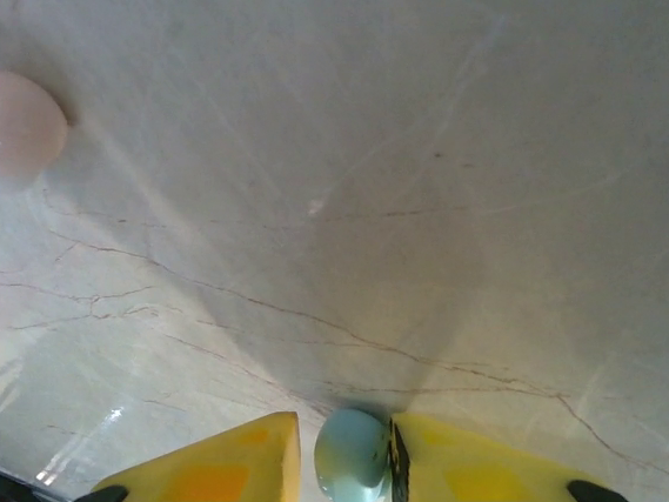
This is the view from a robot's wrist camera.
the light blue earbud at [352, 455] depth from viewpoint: 8.7 cm
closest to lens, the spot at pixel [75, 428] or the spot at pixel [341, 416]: The spot at pixel [341, 416]
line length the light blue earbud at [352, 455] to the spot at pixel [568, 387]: 4.2 cm
